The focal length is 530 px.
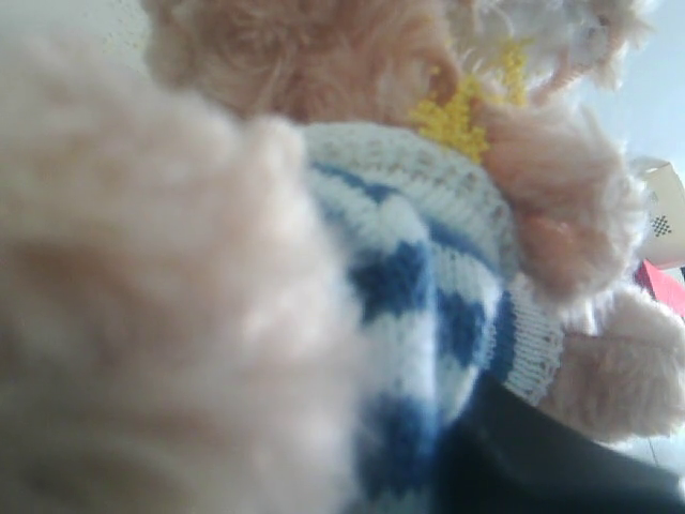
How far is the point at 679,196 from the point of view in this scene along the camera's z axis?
1.185 metres

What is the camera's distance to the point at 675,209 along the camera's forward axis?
1.185 metres

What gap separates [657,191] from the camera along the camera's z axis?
122.7cm

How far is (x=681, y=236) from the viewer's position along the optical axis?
116.8 centimetres

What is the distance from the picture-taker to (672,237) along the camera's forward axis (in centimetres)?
118.3

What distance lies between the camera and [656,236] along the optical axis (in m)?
1.212

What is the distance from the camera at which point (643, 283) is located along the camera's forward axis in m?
1.169
